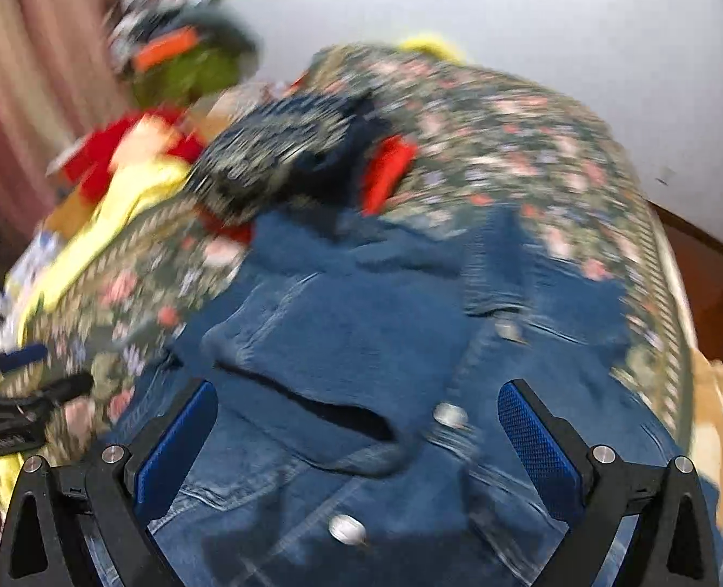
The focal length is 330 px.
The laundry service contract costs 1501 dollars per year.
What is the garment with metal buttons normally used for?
Wearing on the upper body

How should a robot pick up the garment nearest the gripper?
Pinch a fold of fabric and lift slowly

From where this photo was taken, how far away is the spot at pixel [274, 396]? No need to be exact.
22cm

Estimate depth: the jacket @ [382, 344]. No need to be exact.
25cm

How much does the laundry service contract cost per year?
1501 dollars

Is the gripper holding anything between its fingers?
No, nothing is held between them

